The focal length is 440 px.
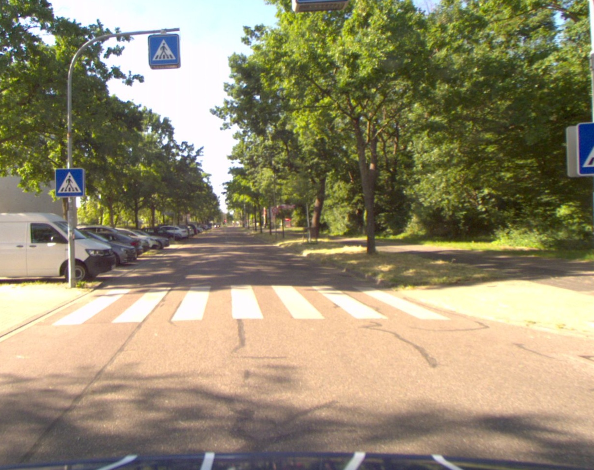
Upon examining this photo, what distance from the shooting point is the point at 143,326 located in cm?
717

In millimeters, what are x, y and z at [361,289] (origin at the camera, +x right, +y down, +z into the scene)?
(1509, 1402, 12026)

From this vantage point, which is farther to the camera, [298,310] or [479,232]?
[479,232]

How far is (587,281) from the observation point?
468 inches

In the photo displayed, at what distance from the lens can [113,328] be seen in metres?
7.02

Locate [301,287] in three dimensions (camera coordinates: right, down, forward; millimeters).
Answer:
(-18, 1377, 12002)

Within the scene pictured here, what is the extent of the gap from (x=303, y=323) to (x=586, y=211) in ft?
59.1

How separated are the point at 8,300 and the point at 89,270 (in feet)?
7.44

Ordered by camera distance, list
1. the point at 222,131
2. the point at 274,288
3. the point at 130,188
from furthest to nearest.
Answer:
the point at 130,188 → the point at 222,131 → the point at 274,288

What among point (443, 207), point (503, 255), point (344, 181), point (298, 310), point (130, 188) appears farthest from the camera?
point (130, 188)

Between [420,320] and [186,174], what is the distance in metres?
58.1

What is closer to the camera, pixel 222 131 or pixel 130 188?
pixel 222 131

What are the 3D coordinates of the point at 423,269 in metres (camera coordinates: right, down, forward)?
(3.53, 1.03, 14.20)

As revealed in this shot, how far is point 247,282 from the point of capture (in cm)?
1258

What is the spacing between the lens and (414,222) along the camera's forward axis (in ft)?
106

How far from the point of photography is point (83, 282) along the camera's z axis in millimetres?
11468

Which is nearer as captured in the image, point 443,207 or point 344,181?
point 443,207

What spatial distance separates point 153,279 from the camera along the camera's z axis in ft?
44.5

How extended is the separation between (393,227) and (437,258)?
2027cm

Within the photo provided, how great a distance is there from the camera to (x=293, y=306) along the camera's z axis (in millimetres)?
9093

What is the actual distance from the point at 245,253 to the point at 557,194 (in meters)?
13.8

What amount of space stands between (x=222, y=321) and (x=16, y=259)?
7594 mm

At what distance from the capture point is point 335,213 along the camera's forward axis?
4721 centimetres
